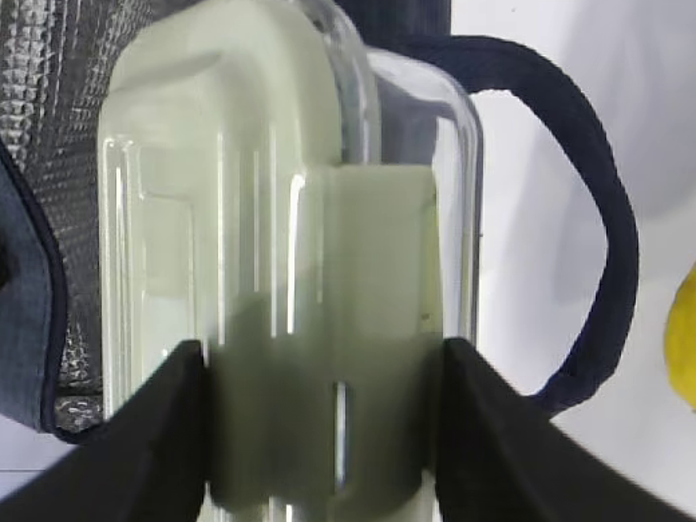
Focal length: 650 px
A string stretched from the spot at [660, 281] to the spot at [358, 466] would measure 256 mm.
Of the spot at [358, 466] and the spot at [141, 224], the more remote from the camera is the spot at [141, 224].
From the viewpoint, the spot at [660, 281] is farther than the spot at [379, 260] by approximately 217 mm.
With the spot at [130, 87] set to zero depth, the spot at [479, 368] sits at -25 mm.
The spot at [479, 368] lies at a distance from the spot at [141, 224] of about 71 mm.
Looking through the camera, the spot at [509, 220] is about 405 mm away.
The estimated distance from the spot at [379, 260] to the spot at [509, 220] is 329 mm.
